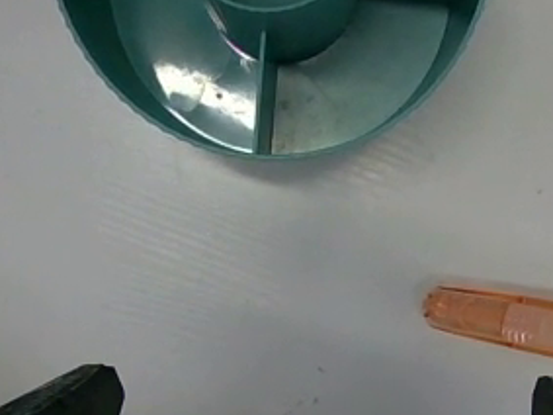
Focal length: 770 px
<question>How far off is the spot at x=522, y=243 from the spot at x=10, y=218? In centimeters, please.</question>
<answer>23.9 centimetres</answer>
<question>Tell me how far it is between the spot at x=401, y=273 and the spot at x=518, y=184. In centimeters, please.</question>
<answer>6.9 centimetres</answer>
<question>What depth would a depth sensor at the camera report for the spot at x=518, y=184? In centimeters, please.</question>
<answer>35.4 centimetres</answer>
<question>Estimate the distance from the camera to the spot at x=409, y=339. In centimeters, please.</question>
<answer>35.9 centimetres</answer>
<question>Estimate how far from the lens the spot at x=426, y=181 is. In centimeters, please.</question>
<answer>35.7 centimetres</answer>
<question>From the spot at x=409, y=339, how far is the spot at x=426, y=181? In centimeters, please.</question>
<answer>7.5 centimetres</answer>
